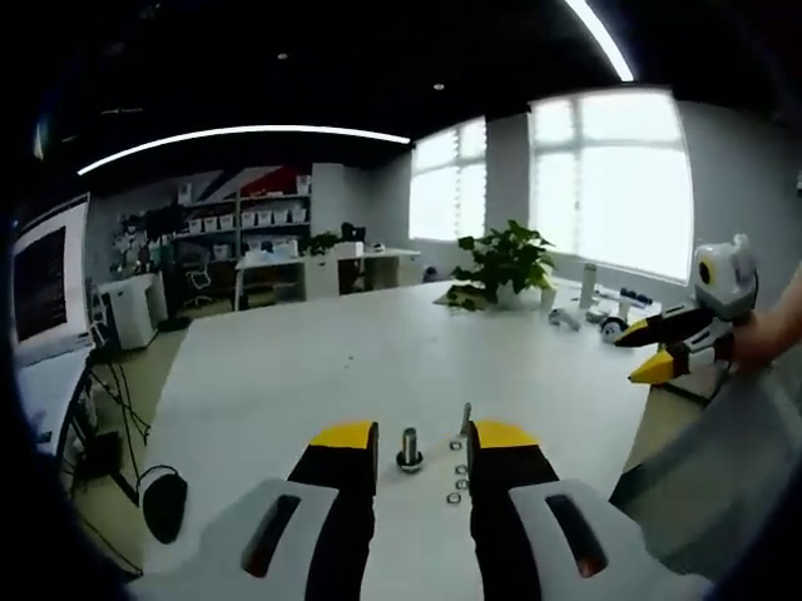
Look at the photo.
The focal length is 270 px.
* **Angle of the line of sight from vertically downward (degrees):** 75 deg
